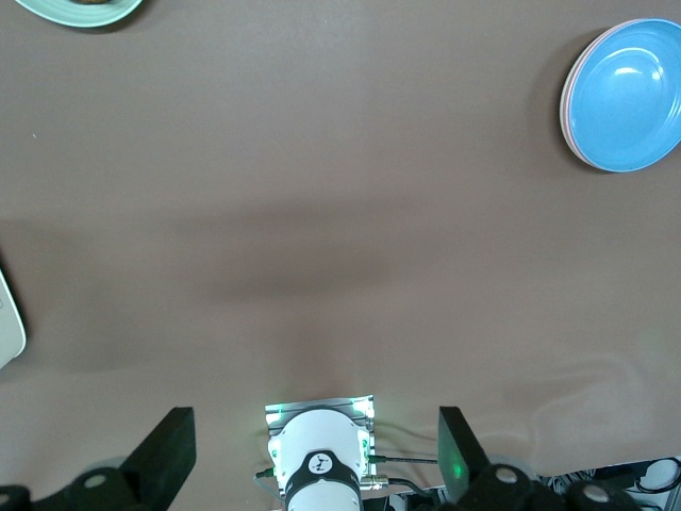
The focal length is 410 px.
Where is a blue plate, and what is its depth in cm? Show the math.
Pixel: (628, 95)
Endpoints: (619, 25), (619, 172)
Size in the image = 172 - 25 = 147 px
True size ≈ 20.4 cm
Distance = focal length × true size / size in the image = 410 × 20.4 / 147 = 56.9 cm
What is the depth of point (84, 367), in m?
0.66
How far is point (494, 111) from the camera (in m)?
0.59
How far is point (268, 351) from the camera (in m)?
0.69
